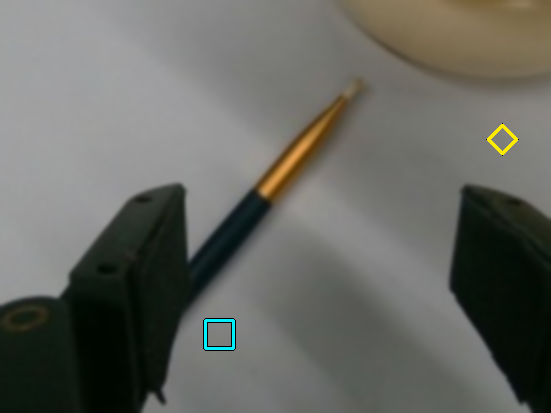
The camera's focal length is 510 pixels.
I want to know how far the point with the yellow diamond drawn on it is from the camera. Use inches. 5.5 inches.
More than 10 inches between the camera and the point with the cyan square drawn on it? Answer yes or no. No.
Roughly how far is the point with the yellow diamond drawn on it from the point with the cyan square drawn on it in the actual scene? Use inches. 3.7 inches.
